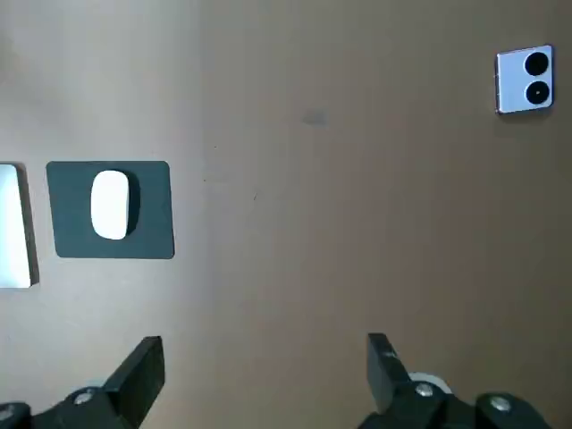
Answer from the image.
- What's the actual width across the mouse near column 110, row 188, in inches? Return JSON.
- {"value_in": 2.4}
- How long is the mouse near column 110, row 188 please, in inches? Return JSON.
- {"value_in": 4.4}
